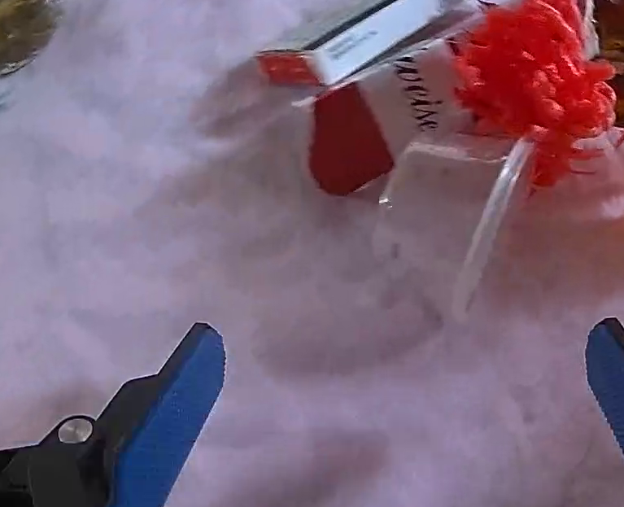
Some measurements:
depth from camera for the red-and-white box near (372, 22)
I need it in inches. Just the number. 7
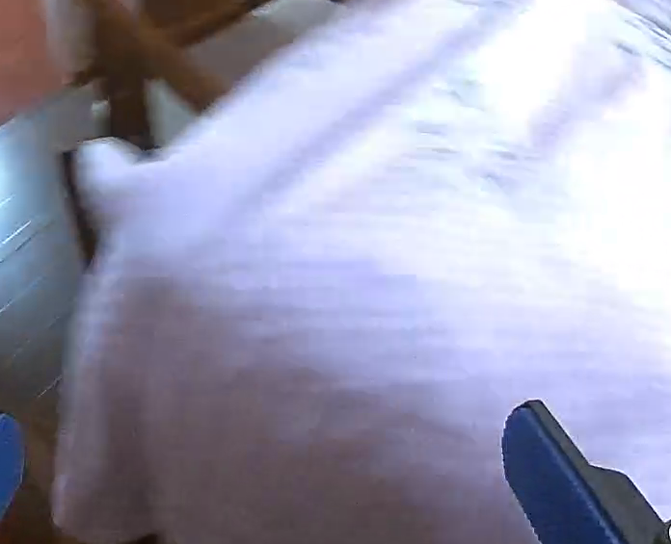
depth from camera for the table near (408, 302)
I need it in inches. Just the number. 7
